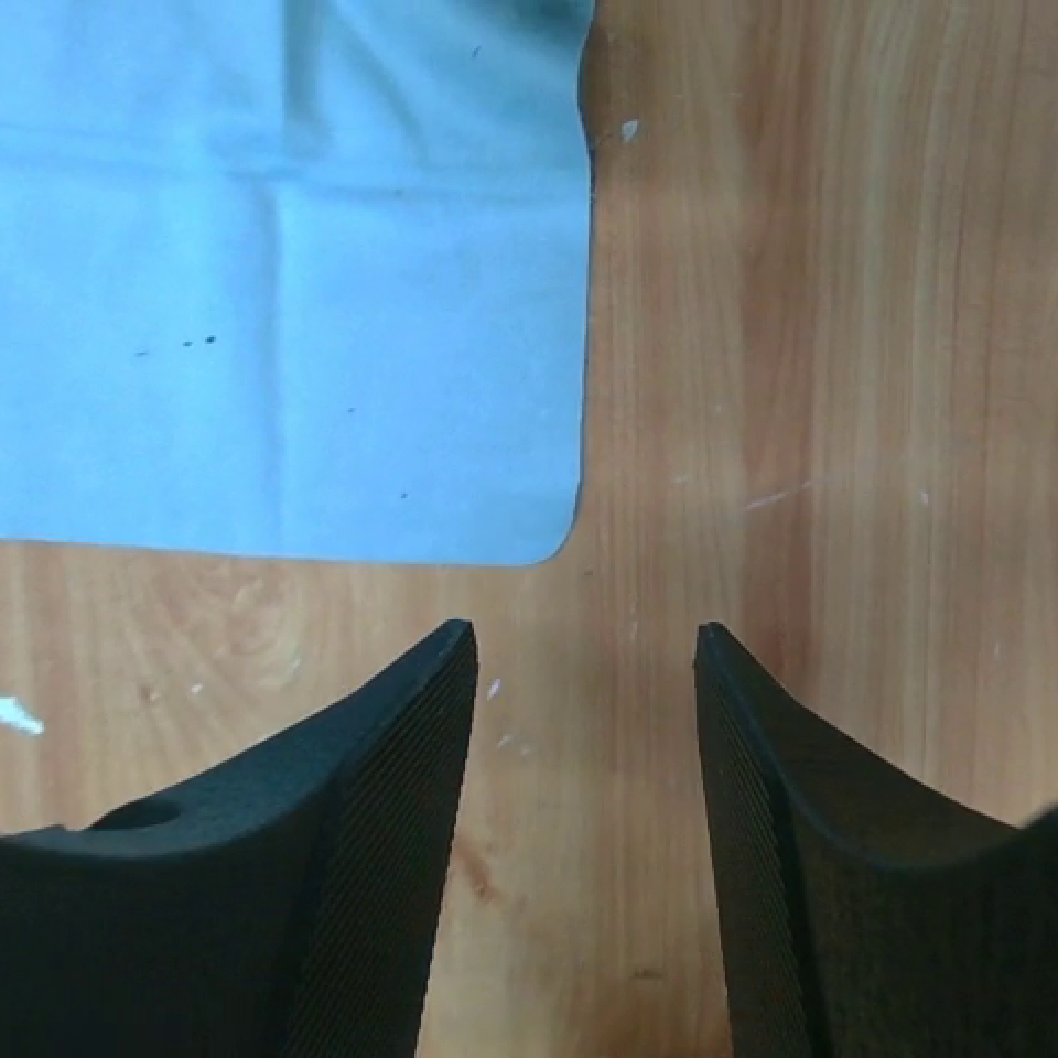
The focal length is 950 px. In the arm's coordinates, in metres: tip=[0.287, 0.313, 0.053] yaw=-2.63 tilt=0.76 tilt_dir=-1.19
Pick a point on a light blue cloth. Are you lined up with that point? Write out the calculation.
Light blue cloth: at (184, 230)
Where the gripper would land if lowered vertically: (568, 604)
Gap right in the picture ≈ -0.067 m
Gap up in the picture ≈ 0.069 m
Picture right, in the arm's axes = (cos(yaw), sin(yaw)) = (cos(-2.63), sin(-2.63)) = (-0.872, -0.490)
Picture up, in the arm's axes = (-sin(yaw), cos(yaw)) = (0.490, -0.872)
Move = gap right · picture right + gap up · picture up = -0.067 · (-0.872, -0.490) + 0.069 · (0.490, -0.872) = (0.092, -0.027) m
New position = tip + move = (0.287, 0.313) + (0.092, -0.027) = (0.379, 0.286) m
Length of the move = √(0.092² + (-0.027)²) = 0.096 m
Lined up (within 0.02 m)? 0.096 ≥ 0.02, so no
